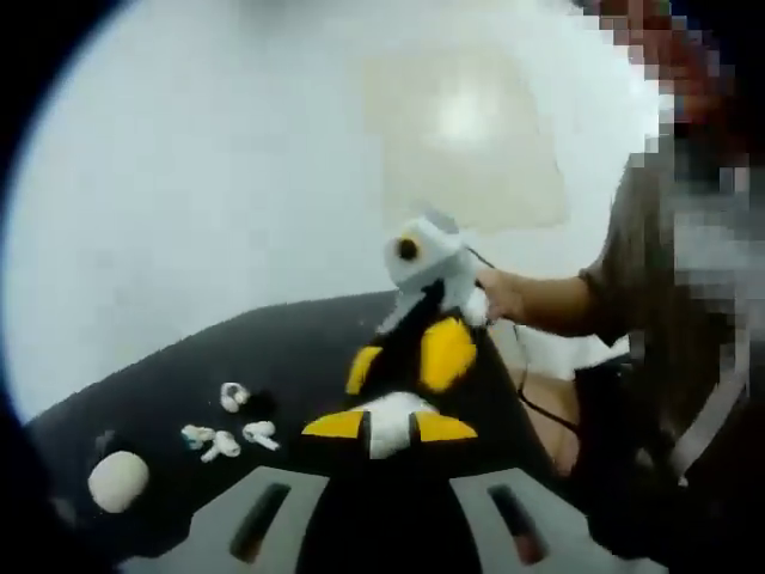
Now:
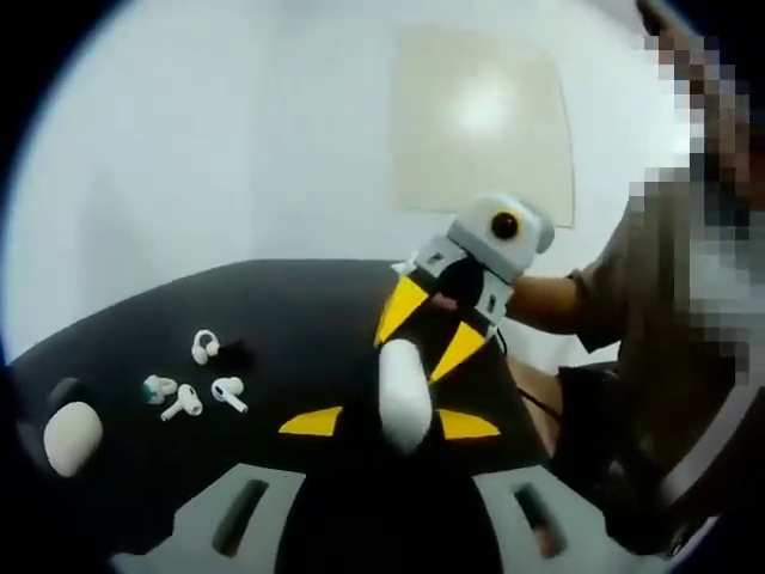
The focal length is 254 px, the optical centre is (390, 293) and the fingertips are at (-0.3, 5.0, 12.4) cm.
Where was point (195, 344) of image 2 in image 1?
[223, 396]
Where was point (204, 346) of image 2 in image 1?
[233, 396]
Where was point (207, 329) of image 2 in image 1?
[232, 382]
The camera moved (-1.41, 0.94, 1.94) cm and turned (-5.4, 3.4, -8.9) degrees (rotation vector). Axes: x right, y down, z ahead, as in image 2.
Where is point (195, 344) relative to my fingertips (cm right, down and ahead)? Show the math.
In image 1: (223, 396)
Lens distortion: too large to triangulate
Depth ≈ 16.1 cm
Right of the camera ≈ -16.1 cm
Down from the camera ≈ 4.2 cm
Offset = (right, down, depth) - fingertips = (-16.1, 4.2, 16.1) - (-0.3, 5.0, 12.4) = (-15.8, -0.8, 3.7) cm
Between the fingers? no
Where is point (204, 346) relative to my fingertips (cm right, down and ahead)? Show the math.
In image 1: (233, 396)
Lens distortion: too large to triangulate
Depth ≈ 17.0 cm
Right of the camera ≈ -15.8 cm
Down from the camera ≈ 4.4 cm
Offset = (right, down, depth) - fingertips = (-15.8, 4.4, 17.0) - (-0.3, 5.0, 12.4) = (-15.5, -0.6, 4.6) cm
Between the fingers? no
